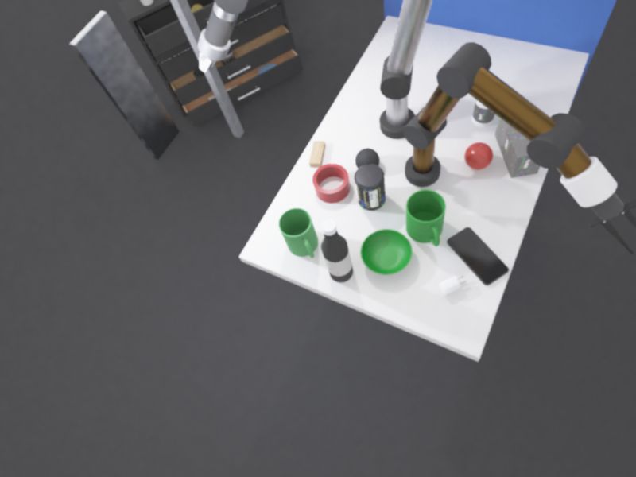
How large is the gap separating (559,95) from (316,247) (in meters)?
0.807

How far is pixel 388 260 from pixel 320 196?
0.253 m

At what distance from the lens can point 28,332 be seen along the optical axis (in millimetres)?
2317

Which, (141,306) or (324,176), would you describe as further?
(141,306)

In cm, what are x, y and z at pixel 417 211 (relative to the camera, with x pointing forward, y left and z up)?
(120.6, -25.3, 7.0)

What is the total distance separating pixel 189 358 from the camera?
212.5 centimetres

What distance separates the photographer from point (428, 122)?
1.047 m

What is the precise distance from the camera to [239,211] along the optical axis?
8.076 feet

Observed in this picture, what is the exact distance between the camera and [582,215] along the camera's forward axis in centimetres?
215.7

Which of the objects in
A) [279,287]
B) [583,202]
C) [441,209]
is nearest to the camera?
[583,202]

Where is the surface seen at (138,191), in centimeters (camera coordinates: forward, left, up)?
(263.2, 99.1, 25.7)

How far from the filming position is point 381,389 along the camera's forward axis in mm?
1933

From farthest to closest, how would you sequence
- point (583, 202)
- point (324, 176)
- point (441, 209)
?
point (324, 176), point (441, 209), point (583, 202)

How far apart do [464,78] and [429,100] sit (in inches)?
5.88

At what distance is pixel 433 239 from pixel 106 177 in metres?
2.196

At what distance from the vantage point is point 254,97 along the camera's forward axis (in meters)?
2.841

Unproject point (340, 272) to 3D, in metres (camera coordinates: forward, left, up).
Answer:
(1.106, -0.053, -0.079)

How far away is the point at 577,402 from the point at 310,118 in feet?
6.175

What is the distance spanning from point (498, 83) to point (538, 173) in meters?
0.435

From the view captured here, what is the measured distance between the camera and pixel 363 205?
1.228m

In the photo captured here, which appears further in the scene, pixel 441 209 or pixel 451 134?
pixel 451 134

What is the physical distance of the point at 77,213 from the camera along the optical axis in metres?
2.627
